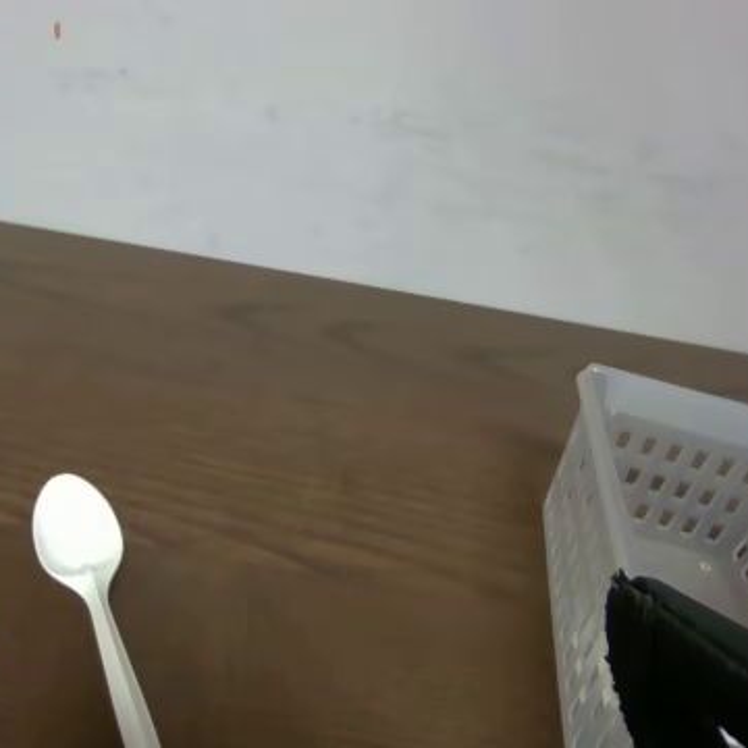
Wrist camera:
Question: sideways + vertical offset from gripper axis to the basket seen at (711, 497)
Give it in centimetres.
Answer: right by 23.6, down by 15.2

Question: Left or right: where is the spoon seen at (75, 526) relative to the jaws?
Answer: left

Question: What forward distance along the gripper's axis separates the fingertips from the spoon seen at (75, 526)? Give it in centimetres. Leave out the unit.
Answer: 17.5

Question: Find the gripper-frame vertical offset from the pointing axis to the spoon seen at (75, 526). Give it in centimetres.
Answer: down by 12.5

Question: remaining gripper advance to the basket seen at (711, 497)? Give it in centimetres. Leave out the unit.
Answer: 23.4

